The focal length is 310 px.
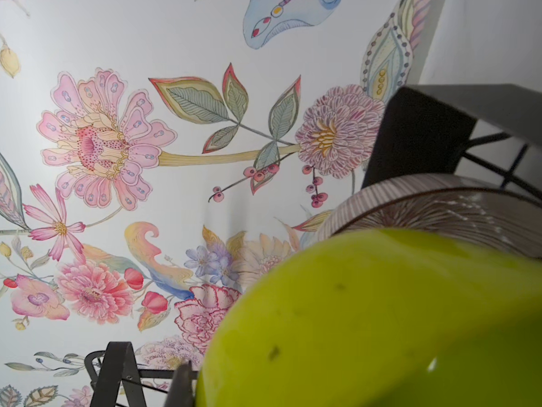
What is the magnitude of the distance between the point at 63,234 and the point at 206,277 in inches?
7.87

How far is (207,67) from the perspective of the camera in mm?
292

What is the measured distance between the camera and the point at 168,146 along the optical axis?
322mm

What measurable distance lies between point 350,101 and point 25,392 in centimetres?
70.3

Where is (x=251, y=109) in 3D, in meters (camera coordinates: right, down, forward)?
(-0.024, -0.091, 0.321)

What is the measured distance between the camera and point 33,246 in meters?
0.345

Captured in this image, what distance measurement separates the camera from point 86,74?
0.267 m

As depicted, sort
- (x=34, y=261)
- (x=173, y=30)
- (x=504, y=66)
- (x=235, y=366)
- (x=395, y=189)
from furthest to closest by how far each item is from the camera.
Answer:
(x=34, y=261), (x=173, y=30), (x=504, y=66), (x=395, y=189), (x=235, y=366)

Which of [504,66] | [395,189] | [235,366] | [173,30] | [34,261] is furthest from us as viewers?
[34,261]

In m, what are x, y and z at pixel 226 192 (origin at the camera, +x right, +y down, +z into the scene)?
(-0.056, -0.012, 0.364)

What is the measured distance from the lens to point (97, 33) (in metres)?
0.254

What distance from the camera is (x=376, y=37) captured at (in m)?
0.310

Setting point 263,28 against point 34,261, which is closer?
point 263,28

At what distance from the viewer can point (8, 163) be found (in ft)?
0.947

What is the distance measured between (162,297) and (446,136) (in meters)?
0.384

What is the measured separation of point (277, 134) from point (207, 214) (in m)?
0.123

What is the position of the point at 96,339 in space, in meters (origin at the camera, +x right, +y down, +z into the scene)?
(-0.285, 0.208, 0.449)

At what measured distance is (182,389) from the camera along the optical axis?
7.5 cm

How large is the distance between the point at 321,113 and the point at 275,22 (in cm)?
9.5

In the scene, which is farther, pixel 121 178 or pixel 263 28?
pixel 121 178

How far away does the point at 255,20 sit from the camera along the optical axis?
0.927ft

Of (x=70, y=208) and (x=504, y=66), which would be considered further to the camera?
(x=70, y=208)

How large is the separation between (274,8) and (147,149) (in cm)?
17.6
